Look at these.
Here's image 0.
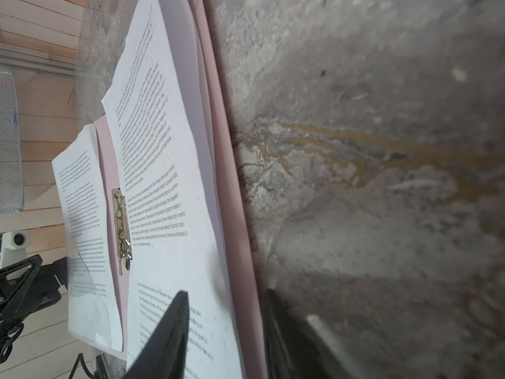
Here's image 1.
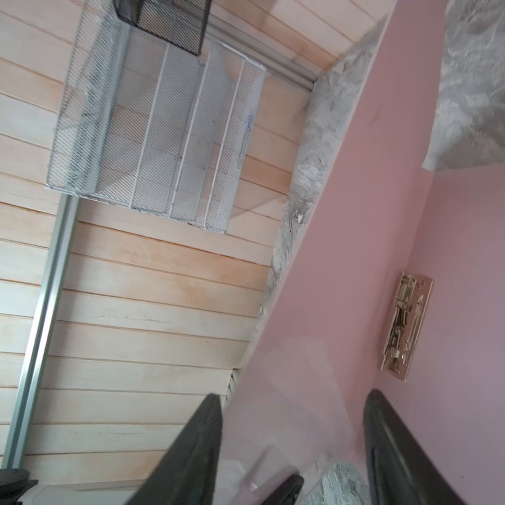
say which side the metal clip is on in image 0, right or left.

Left.

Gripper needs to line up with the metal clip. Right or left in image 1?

Right.

